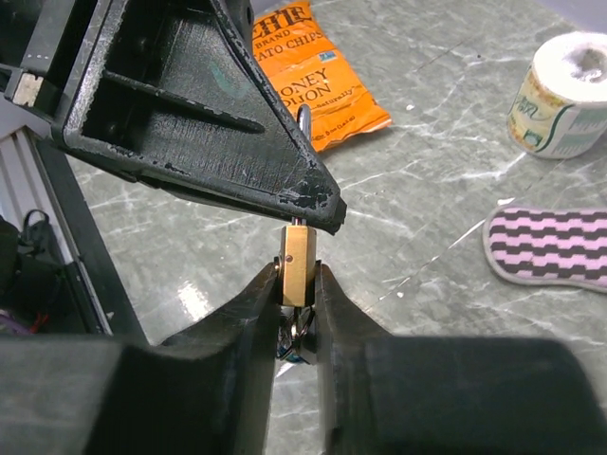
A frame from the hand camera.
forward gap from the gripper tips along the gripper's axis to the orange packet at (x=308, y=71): 0.42 m
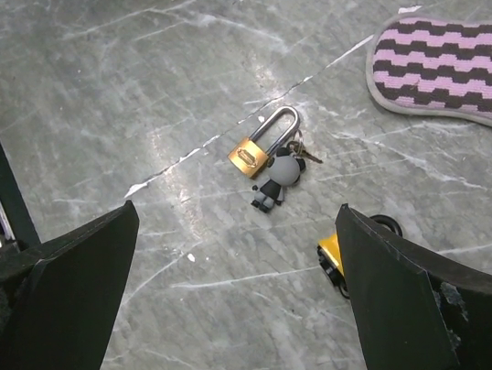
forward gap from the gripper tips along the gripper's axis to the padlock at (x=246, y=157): 0.13 m
